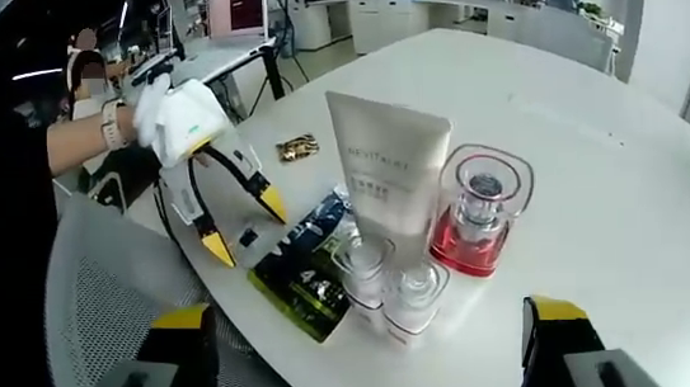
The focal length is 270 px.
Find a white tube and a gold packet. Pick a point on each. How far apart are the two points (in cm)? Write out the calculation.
White tube: pixel (393, 146), depth ≈ 11.2 cm
Gold packet: pixel (303, 146), depth ≈ 41.0 cm
Difference across the image ≈ 12.5 cm
Depth difference = 41.0 − 11.2 = 29.8 cm
Straight-line distance = √(difference across the image² + depth difference²) = √(12.5² + 29.8²) = 32.3 cm
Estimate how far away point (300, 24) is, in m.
2.981
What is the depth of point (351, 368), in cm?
18.5
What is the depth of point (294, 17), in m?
2.945
